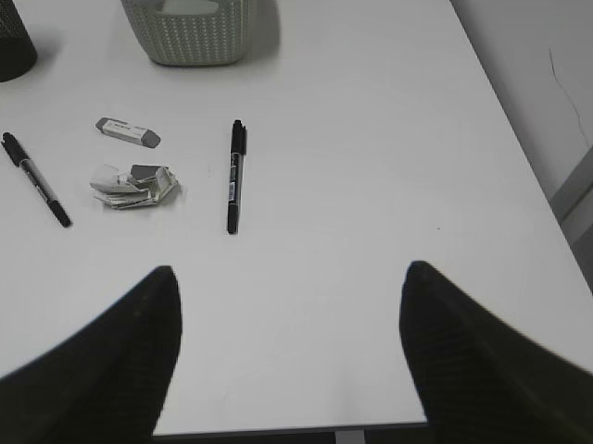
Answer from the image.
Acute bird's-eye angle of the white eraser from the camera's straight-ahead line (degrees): 72°
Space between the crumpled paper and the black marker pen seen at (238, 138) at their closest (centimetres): 4.4cm
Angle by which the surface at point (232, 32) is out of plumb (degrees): 8°
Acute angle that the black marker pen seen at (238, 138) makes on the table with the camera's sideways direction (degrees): 88°
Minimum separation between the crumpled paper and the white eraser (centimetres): 5.4cm
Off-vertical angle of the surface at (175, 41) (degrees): 7°
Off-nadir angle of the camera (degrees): 35°
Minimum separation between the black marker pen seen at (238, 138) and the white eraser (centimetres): 7.3cm
